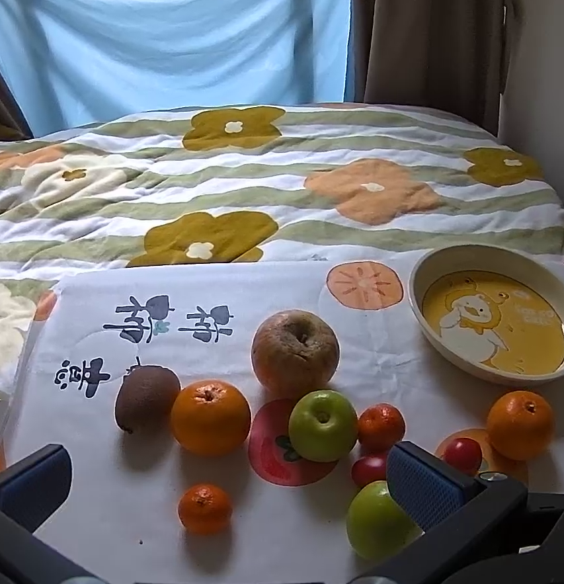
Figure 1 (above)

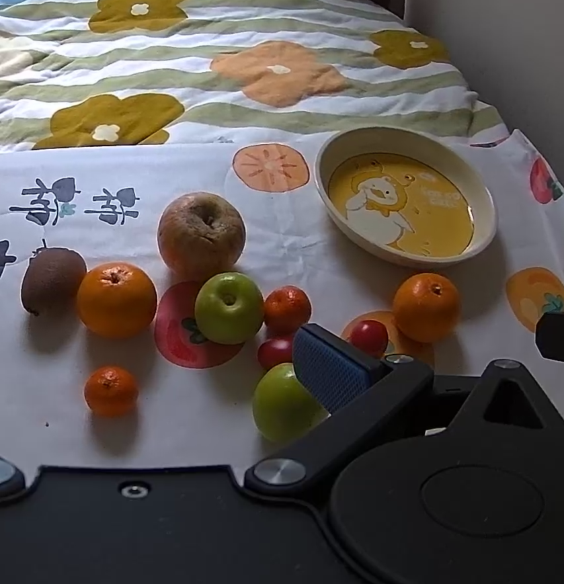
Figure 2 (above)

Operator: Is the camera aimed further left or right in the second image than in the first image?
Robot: right
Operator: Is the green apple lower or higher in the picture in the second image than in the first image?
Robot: higher
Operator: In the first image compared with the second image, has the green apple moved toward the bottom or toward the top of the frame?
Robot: toward the bottom
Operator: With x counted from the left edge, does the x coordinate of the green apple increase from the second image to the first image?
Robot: yes
